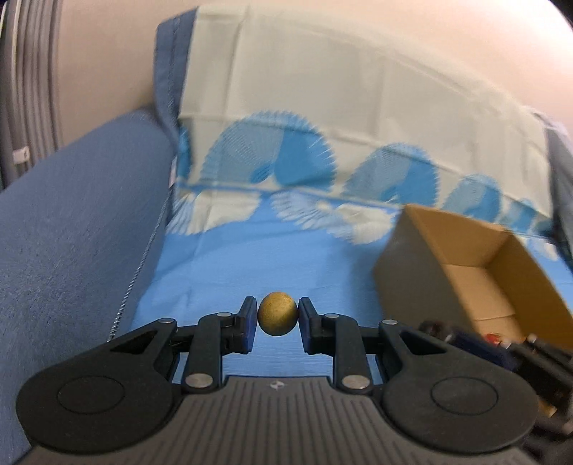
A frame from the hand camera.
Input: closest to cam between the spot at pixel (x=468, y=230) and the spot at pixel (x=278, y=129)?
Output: the spot at pixel (x=468, y=230)
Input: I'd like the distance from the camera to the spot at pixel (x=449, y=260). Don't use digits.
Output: forty-three centimetres
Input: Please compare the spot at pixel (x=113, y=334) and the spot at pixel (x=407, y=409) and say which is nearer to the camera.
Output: the spot at pixel (x=407, y=409)
